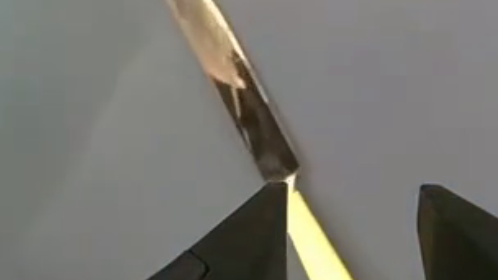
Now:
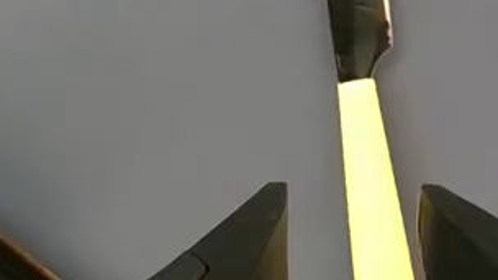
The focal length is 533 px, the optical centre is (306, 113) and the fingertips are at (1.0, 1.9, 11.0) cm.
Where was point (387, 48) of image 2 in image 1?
[297, 166]
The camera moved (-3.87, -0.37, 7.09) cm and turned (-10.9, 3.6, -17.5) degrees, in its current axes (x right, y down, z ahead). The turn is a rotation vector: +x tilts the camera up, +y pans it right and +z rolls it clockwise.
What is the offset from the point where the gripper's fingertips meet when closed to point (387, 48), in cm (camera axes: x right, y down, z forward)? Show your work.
Same point in image 1: (297, 166)
Lens distortion: small
Corrected for the turn = (297, 166) rotated by (10.9, -3.6, 17.5) degrees = (264, 56)
Disparity in x = 264 - 387 = -123 px
Pixels from centre = 264 - 306 = -42 px
Depth = (focal length * move right - pixels from centre * move ahead) / disparity = (533 * (-3.87) - (-42) * 7.09) / (-123) = (-2062.71 - (-297.78)) / (-123) = -1764.93 / (-123) = 14.3 cm
Right of the camera = (x - centre x) * depth / focal length = (387 - 306) * 14.3 / 533 = 2.2 cm
Down from the camera = (y - centre y) * depth / focal length = (48 - 113) * 14.3 / 533 = -1.7 cm
From the fingertips = (right, down, depth) - fingertips = (2.2, -1.7, 14.3) - (1.0, 1.9, 11.0) = (1.2, -3.6, 3.3) cm
Between the fingers? no
